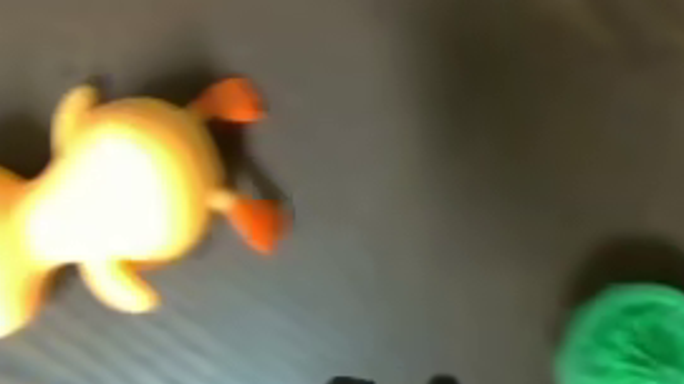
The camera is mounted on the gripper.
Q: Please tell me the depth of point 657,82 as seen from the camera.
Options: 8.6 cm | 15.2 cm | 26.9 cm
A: 26.9 cm
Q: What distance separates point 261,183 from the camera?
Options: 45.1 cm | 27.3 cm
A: 27.3 cm
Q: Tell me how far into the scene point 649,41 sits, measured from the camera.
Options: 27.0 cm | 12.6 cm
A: 27.0 cm
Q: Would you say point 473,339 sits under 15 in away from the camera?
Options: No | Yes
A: Yes
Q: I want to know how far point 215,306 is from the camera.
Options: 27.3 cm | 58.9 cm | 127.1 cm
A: 27.3 cm
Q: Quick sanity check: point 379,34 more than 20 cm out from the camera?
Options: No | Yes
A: Yes
